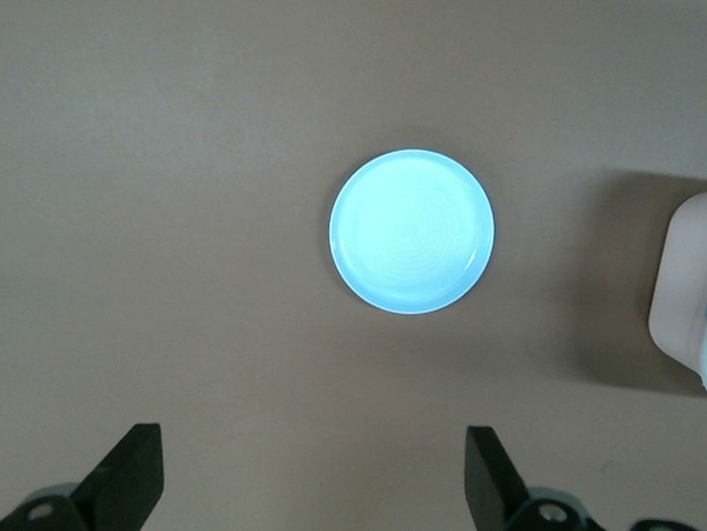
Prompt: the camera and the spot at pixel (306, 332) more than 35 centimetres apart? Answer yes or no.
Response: yes

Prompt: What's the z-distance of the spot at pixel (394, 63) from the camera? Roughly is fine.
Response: 57 centimetres

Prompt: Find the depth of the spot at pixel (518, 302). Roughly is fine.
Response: 61 centimetres

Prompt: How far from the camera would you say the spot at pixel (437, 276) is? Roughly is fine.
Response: 60 centimetres

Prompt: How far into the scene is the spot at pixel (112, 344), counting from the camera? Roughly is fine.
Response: 61 centimetres

